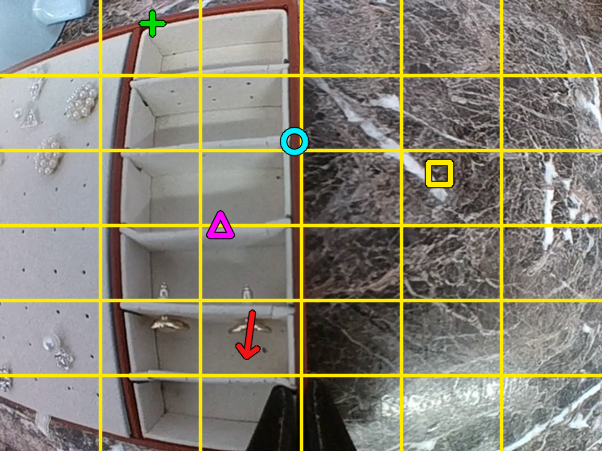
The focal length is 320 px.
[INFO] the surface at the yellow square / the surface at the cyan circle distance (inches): 2
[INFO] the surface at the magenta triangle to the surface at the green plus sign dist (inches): 3
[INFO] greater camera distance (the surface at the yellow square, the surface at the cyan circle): surface at the yellow square
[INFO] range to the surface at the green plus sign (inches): 4
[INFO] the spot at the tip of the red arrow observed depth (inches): 4
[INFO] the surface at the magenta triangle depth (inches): 4
